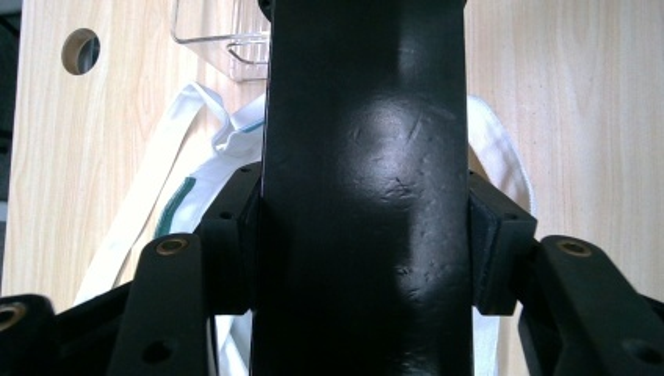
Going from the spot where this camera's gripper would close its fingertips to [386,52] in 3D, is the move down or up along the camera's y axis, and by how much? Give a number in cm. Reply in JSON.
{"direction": "up", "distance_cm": 3.7}

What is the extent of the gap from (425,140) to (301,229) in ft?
0.12

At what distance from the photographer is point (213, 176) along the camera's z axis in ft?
0.71

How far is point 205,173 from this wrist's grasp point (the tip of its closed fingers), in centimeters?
13.3

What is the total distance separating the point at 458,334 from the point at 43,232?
418 mm

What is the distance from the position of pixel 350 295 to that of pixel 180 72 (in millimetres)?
309

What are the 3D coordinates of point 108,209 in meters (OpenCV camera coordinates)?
(-0.217, 0.020, 0.328)

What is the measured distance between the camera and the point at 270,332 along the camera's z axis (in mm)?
84

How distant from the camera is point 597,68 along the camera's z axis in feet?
0.78

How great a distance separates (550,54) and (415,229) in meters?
0.24

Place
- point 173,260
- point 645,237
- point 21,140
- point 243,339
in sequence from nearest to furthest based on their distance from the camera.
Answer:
point 173,260
point 645,237
point 243,339
point 21,140

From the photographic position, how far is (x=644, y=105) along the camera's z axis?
0.753 feet

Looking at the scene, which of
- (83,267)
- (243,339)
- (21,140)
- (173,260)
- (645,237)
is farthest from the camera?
(21,140)

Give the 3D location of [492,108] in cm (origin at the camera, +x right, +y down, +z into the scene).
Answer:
(11.9, -5.9, 25.2)

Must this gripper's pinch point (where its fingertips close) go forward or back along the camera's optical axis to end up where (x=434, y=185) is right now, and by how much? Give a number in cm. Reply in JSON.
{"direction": "back", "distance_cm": 2.7}

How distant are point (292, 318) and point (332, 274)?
0.049ft

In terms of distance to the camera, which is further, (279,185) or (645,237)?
(645,237)

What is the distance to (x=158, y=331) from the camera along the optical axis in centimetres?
5.1

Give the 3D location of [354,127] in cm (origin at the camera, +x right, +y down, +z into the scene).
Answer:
(0.6, -1.5, 8.6)

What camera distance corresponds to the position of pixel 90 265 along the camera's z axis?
1.075ft

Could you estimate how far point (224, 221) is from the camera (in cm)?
7.3

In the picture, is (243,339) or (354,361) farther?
(243,339)

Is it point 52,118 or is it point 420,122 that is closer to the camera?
point 420,122

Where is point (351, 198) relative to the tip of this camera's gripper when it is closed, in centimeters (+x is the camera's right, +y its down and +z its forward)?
(-0.5, 0.1, -2.6)

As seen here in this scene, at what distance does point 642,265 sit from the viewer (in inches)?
8.82

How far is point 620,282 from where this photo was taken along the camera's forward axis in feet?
0.20

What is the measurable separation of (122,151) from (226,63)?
151 millimetres
